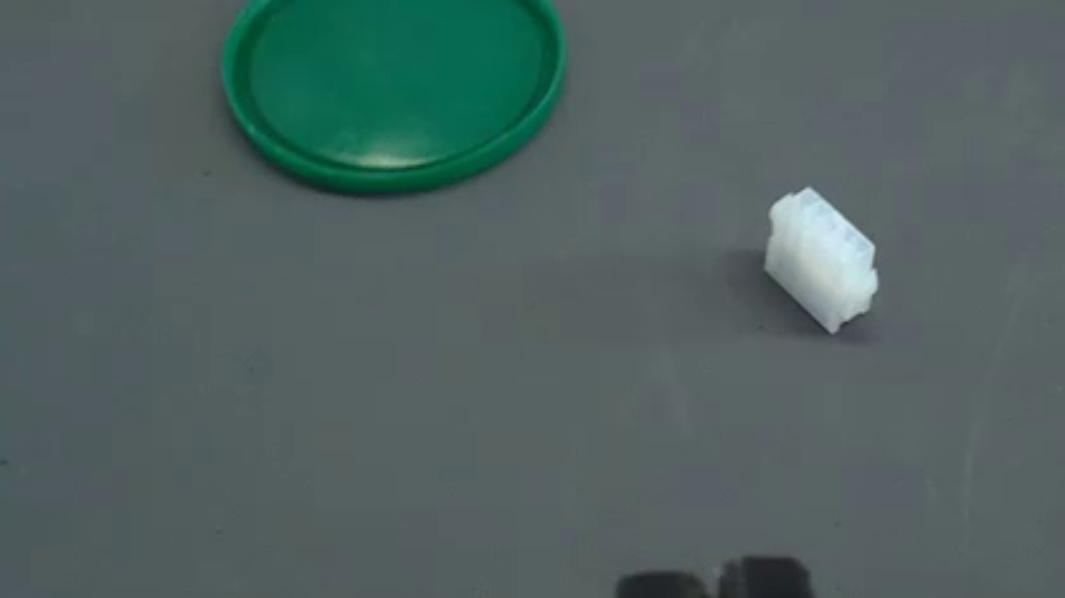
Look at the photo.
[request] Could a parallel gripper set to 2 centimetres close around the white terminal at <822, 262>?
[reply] no
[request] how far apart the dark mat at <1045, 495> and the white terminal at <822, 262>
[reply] approx. 7.0 centimetres
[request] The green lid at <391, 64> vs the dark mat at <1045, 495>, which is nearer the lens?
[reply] the dark mat
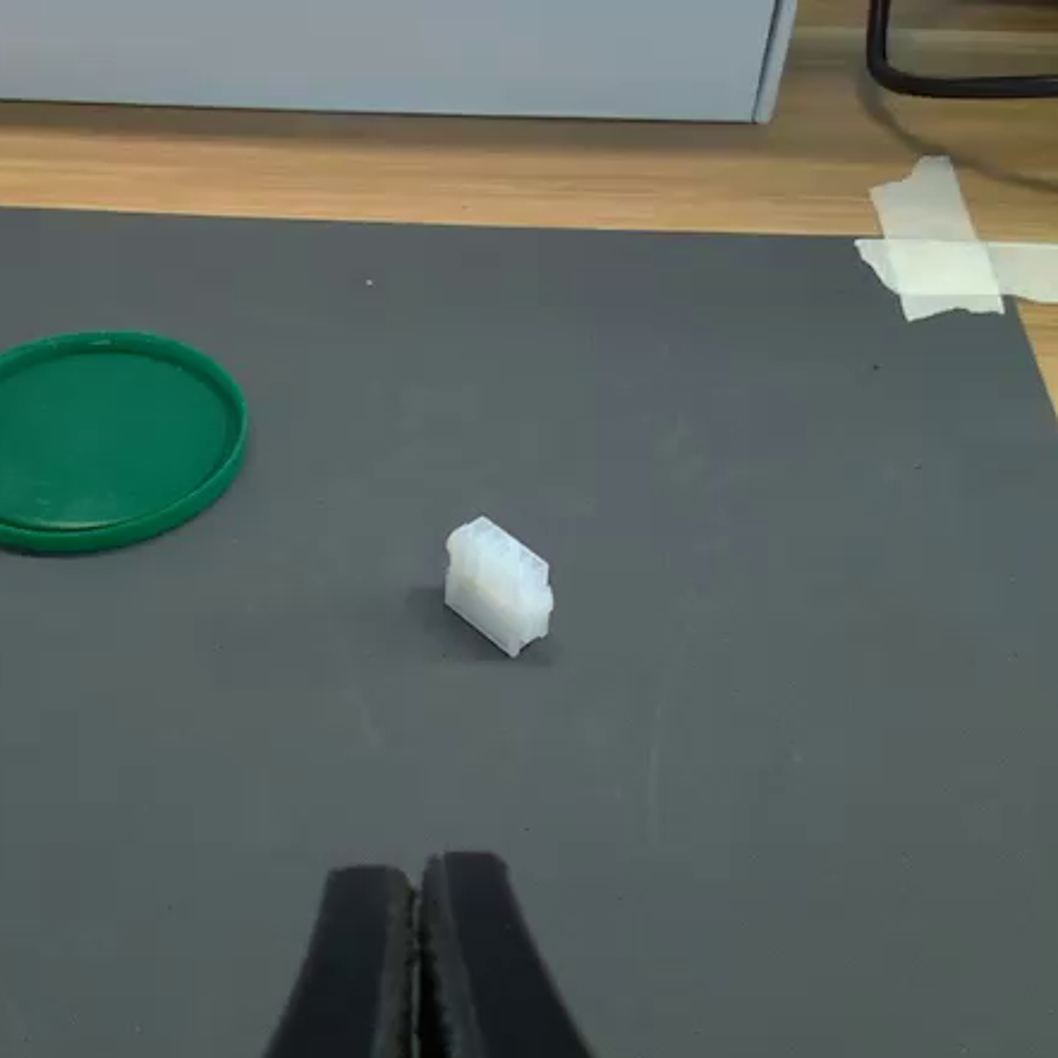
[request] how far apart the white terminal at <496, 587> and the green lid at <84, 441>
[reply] approx. 12.8 centimetres
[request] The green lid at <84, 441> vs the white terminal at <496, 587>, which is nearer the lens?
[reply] the white terminal
